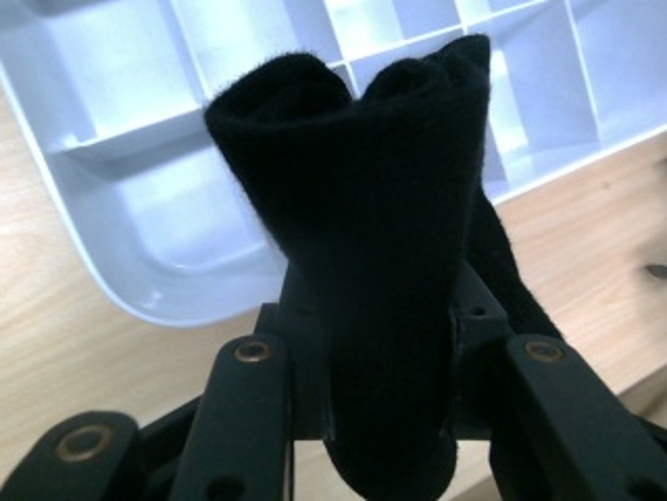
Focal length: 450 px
Q: Camera-to-spot at pixel (269, 259) range, in inches?
A: roughly 9.6 inches
Q: Which of these is closer to the viewer: the spot at pixel (286, 378) or the spot at pixel (634, 322)?
A: the spot at pixel (286, 378)
Q: closest to cam between the spot at pixel (578, 270) and the spot at pixel (286, 34)?
A: the spot at pixel (286, 34)
Q: What depth would a depth sensor at the camera report for the spot at pixel (65, 182), in inches?
A: roughly 6.1 inches
Q: I need to know if the spot at pixel (522, 51) is closer than 6 inches to the camera. Write 1 for yes and 0 for no.
A: 0
Q: How far would I have to move to get from the spot at pixel (286, 378) to the spot at pixel (269, 259) in a straight line, in inches?
A: roughly 7.1 inches
